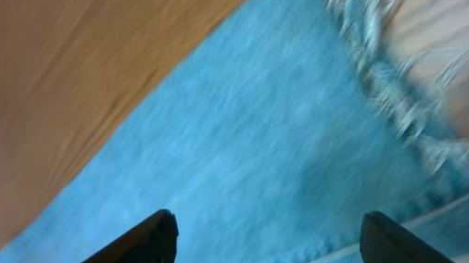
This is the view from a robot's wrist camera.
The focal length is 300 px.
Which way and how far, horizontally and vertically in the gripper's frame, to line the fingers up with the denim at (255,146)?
Left by 0.9 cm / down by 2.9 cm.

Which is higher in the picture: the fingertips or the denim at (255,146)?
The denim at (255,146).

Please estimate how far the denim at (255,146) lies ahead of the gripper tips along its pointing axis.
9.9 cm.

